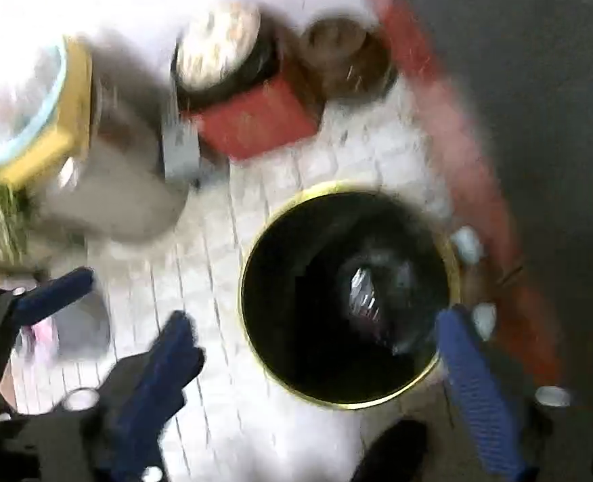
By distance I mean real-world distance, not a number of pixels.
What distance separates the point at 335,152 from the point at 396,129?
0.16 meters

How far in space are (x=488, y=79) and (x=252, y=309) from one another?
0.38m

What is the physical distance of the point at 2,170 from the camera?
0.73 meters

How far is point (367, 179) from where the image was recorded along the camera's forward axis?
98.0cm

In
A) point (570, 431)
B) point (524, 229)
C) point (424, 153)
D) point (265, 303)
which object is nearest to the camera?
point (570, 431)

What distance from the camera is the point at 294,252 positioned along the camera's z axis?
554 mm

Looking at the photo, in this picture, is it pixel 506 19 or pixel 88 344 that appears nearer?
pixel 506 19

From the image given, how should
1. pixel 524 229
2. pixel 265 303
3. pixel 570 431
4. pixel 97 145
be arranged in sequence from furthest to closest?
pixel 97 145, pixel 265 303, pixel 524 229, pixel 570 431

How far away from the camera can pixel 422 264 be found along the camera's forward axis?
60.9 centimetres

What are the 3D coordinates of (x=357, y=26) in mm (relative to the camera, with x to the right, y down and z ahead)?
(134, -487, 848)

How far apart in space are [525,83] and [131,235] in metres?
1.11

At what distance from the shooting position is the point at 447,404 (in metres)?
0.80

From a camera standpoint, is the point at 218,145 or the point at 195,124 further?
the point at 218,145

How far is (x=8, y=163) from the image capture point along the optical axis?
0.72m

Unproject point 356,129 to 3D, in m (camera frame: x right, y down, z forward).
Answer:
(0.150, -0.281, 1.018)

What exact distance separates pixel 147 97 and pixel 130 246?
44.2 cm

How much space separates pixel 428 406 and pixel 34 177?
3.288ft

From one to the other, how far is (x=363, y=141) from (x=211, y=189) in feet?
1.43

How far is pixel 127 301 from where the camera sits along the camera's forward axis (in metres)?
1.17

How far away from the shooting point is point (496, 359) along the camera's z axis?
0.09 m

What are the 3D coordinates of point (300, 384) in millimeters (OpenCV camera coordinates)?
(3, 164, 454)

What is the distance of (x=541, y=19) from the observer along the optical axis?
152 mm

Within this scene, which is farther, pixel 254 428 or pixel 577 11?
pixel 254 428
